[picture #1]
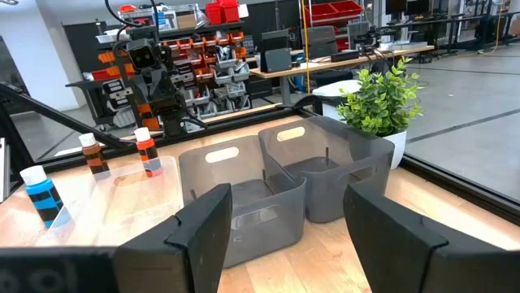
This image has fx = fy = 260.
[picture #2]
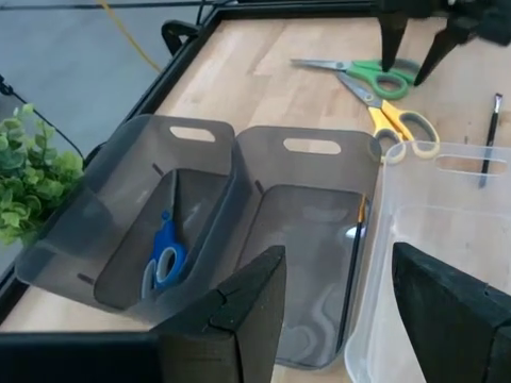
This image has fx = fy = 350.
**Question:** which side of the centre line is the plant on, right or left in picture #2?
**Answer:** left

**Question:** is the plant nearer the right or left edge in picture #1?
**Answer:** right

